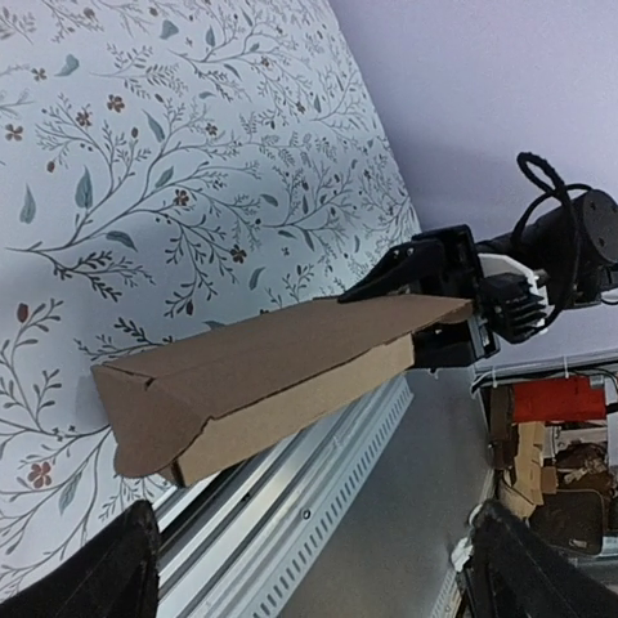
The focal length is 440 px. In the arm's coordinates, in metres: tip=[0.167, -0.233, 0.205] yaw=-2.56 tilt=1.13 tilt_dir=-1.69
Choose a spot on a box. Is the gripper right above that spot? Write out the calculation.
Box: at (268, 386)
Going straight down, the gripper lands at: (29, 459)
Error right in the image: about 0.041 m
Error up in the image: about 0.042 m
Image right, in the arm's axes = (cos(yaw), sin(yaw)) = (cos(-2.56), sin(-2.56)) = (-0.836, -0.549)
Image up, in the arm's axes = (-sin(yaw), cos(yaw)) = (0.549, -0.836)
Move = error right * image right + error up * image up = 0.041 * (-0.836, -0.549) + 0.042 * (0.549, -0.836) = (-0.011, -0.058) m
New position = tip + move = (0.167, -0.233) + (-0.011, -0.058) = (0.156, -0.291) m
Length of the move = sqrt((-0.011)^2 + (-0.058)^2) = 0.059 m
Lined up (within 0.02 m)? 0.059 >= 0.02, so no
